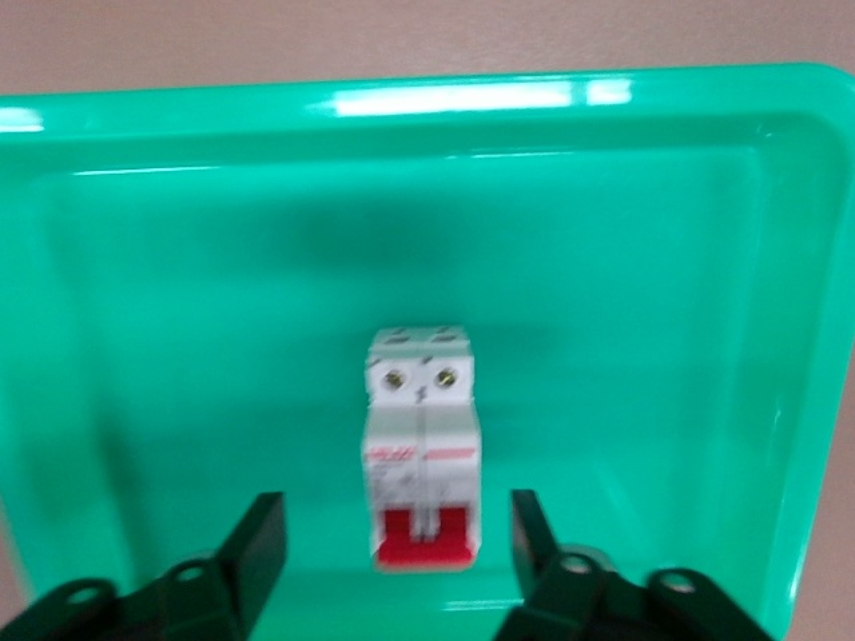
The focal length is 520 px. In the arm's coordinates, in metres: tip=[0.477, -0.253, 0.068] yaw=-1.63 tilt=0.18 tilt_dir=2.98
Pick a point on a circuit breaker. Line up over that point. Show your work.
Circuit breaker: pixel (424, 449)
Going straight down, the gripper lands at: (396, 509)
Error right in the image ≈ 0.010 m
Error up in the image ≈ 0.021 m
Image right, in the arm's axes = (cos(yaw), sin(yaw)) = (cos(-1.63), sin(-1.63)) = (-0.059, -0.998)
Image up, in the arm's axes = (-sin(yaw), cos(yaw)) = (0.998, -0.059)
Move = error right × image right + error up × image up = 0.010 × (-0.059, -0.998) + 0.021 × (0.998, -0.059) = (0.020, -0.011) m
New position = tip + move = (0.477, -0.253) + (0.020, -0.011) = (0.497, -0.264) m
Length of the move = √(0.020² + (-0.011)²) = 0.023 m
Lined up to begin with (within 0.02 m)? 0.023 ≥ 0.02, so no
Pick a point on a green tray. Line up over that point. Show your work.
Green tray: pixel (428, 95)
Going straight down, the gripper lands at: (396, 509)
Error right in the image ≈ 0.012 m
Error up in the image ≈ 0.126 m
Image right, in the arm's axes = (cos(yaw), sin(yaw)) = (cos(-1.63), sin(-1.63)) = (-0.059, -0.998)
Image up, in the arm's axes = (-sin(yaw), cos(yaw)) = (0.998, -0.059)
Move = error right × image right + error up × image up = 0.012 × (-0.059, -0.998) + 0.126 × (0.998, -0.059) = (0.125, -0.019) m
New position = tip + move = (0.477, -0.253) + (0.125, -0.019) = (0.602, -0.272) m
Length of the move = √(0.125² + (-0.019)²) = 0.126 m
Lined up to begin with (within 0.02 m)? 0.126 ≥ 0.02, so no
